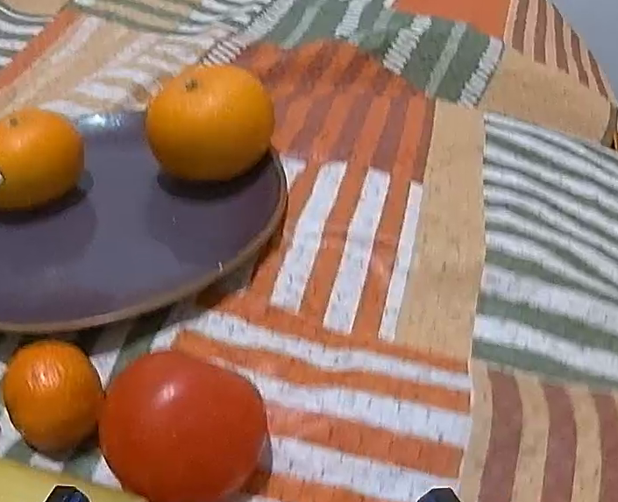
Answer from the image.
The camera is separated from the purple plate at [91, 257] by 241 mm.
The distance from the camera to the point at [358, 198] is 277 mm.
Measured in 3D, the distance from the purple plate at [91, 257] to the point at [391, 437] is 158 mm.
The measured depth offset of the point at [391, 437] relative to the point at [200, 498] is 38 mm.
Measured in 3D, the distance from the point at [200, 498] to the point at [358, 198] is 176 mm.
